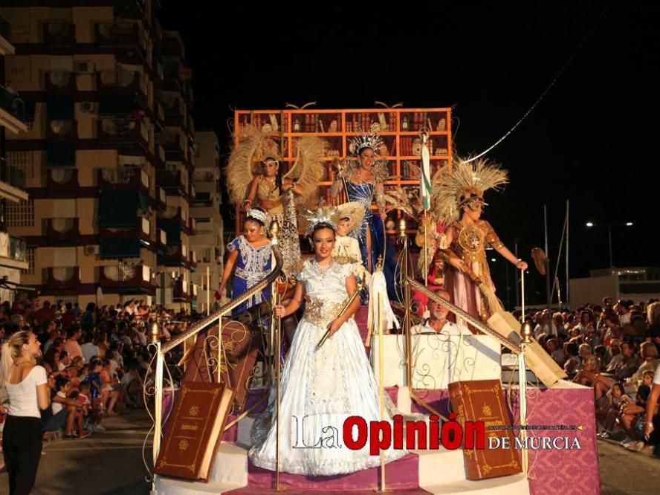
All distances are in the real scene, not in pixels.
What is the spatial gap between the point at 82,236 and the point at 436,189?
3907cm

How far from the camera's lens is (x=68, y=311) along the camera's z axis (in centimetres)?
2386

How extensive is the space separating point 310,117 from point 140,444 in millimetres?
8022

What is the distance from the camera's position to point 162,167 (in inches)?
2443

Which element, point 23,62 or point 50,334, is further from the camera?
point 23,62

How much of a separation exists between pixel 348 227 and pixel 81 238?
130 ft

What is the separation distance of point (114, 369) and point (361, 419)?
12.3m

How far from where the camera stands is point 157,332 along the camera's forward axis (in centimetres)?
906

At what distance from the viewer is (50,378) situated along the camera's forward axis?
1431cm

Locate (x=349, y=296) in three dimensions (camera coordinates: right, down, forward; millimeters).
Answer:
(191, 478, 9045)

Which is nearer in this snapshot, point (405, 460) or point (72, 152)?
point (405, 460)

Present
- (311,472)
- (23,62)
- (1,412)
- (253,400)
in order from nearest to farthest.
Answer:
1. (311,472)
2. (253,400)
3. (1,412)
4. (23,62)

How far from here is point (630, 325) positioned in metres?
16.4

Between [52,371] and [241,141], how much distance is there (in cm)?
567

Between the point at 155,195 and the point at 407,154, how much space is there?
41.7 metres

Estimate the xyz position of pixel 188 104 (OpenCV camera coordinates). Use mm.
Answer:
(-11521, -11645, 76330)

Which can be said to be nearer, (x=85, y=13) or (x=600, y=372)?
(x=600, y=372)

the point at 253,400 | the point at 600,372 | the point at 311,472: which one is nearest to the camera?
the point at 311,472

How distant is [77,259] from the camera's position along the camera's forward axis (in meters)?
49.3

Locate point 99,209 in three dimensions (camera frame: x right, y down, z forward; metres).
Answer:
(-12.18, -1.99, 49.74)

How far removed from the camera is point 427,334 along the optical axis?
402 inches

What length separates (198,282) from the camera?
77.8 metres

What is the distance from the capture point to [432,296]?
9.59 m
